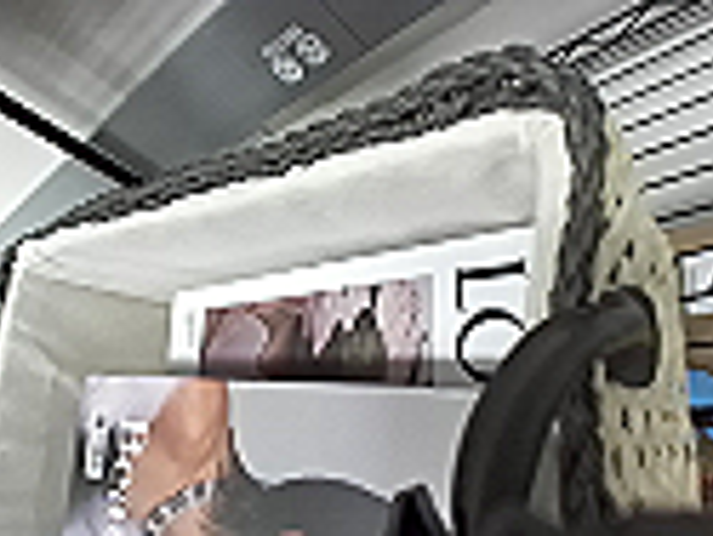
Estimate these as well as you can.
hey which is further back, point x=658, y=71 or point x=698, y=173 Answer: Point x=698, y=173, it's more distant.
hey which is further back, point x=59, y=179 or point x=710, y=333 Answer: Point x=59, y=179, it's more distant.
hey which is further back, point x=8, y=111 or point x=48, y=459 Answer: Point x=8, y=111, it's more distant.
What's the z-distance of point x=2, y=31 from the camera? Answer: I'd estimate 61.9 cm.
